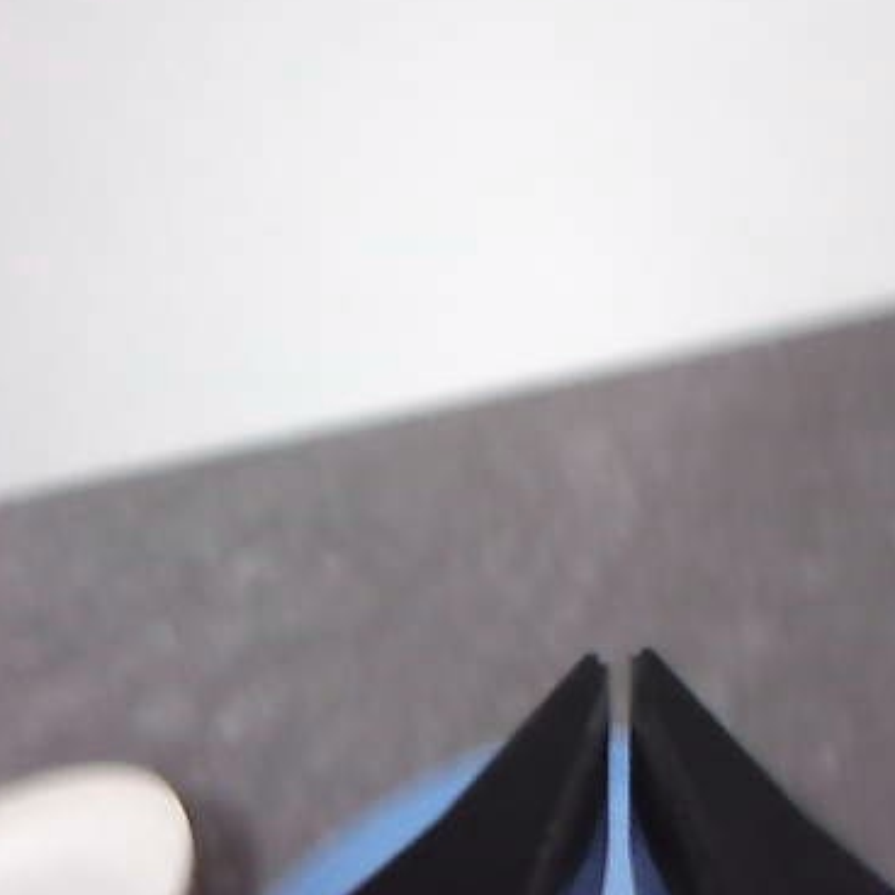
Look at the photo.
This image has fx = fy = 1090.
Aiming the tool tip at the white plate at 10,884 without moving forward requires 9.8 in to the left and 10.6 in down.
